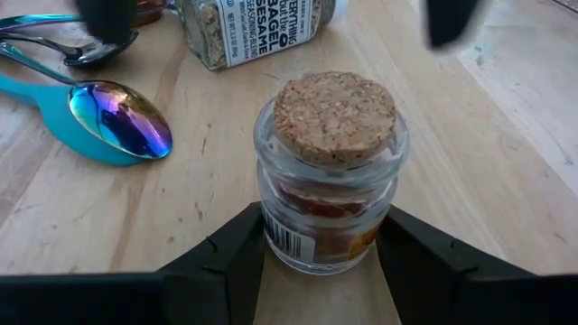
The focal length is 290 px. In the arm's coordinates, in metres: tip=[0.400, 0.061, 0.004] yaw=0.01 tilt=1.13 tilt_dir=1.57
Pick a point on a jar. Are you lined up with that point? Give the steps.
Jar: pixel (328, 190)
Spot straight below the gripper: (318, 212)
Error right in the picture ~ -0.001 m
Error up in the picture ~ -0.018 m, ignoring height (the point only appears above the landing spot because of the viewpoint)
Picture right, in the arm's axes = (cos(yaw), sin(yaw)) = (cos(0.01), sin(0.01)) = (1.000, 0.010)
Picture up, in the arm's axes = (-sin(yaw), cos(yaw)) = (-0.010, 1.000)
Move = error right * picture right + error up * picture up = -0.001 * (1.000, 0.010) + (-0.018) * (-0.010, 1.000) = (-0.001, -0.018) m
Target = tip + move = (0.400, 0.061) + (-0.001, -0.018) = (0.399, 0.043) m
Distance to move = sqrt((-0.001)**2 + (-0.018)**2) = 0.018 m
Lined up (within 0.02 m)? 0.018 < 0.02, so yes
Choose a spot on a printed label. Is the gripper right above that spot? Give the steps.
Printed label: pixel (265, 25)
Spot straight below the gripper: (318, 212)
Error right in the picture ~ -0.025 m
Error up in the picture ~ 0.117 m
Picture right, in the arm's axes = (cos(yaw), sin(yaw)) = (cos(0.01), sin(0.01)) = (1.000, 0.010)
Picture up, in the arm's axes = (-sin(yaw), cos(yaw)) = (-0.010, 1.000)
Move = error right * picture right + error up * picture up = -0.025 * (1.000, 0.010) + 0.117 * (-0.010, 1.000) = (-0.026, 0.117) m
Target = tip + move = (0.400, 0.061) + (-0.026, 0.117) = (0.374, 0.178) m
Distance to move = sqrt((-0.026)**2 + 0.117**2) = 0.120 m
Lined up (within 0.02 m)? 0.120 >= 0.02, so no
